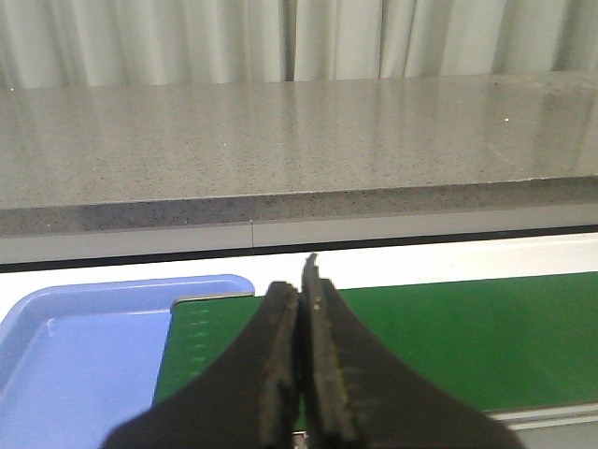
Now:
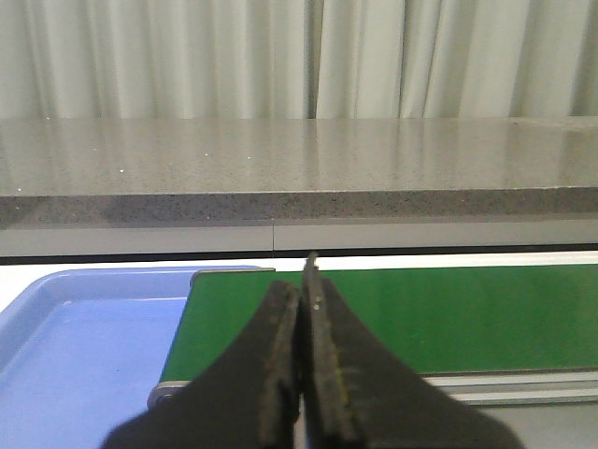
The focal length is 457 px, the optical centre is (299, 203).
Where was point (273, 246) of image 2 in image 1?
[252, 244]
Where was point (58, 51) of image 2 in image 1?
[15, 18]
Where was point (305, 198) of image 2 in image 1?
[282, 199]
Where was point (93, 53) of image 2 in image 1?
[53, 17]
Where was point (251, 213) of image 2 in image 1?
[229, 216]
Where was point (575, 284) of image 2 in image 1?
[538, 302]
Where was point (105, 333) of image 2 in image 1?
[91, 355]
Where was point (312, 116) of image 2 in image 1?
[290, 78]
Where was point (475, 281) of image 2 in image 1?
[444, 300]
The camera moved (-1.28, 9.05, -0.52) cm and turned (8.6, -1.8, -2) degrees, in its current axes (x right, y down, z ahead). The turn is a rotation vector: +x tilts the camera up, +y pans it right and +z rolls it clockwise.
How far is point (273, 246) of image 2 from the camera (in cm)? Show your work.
Match in image 1: (252, 244)
Lens distortion: small
Without the rotation = (252, 244) rotated by (-8.6, 1.8, 2) degrees = (263, 313)
Disparity in y = 313 - 246 = 67 px
Pixels from centre = 313 - 203 = 110 px
Depth = (focal length * move down - pixels from centre * move ahead) / disparity = (457 * 9.05 - 110 * (-0.52)) / 67 = (4135.85 - (-57.2)) / 67 = 4193.05 / 67 = 62.6 cm
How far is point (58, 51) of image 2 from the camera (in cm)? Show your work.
Match in image 1: (15, 18)
Lens distortion: small
Without the rotation = (15, 18) rotated by (-8.6, 1.8, 2) degrees = (52, 88)
Disparity in y = 88 - 51 = 37 px
Pixels from centre = 88 - 203 = -115 px
Depth = (focal length * move down - pixels from centre * move ahead) / disparity = (457 * 9.05 - (-115) * (-0.52)) / 37 = (4135.85 - 59.8) / 37 = 4076.05 / 37 = 110.2 cm
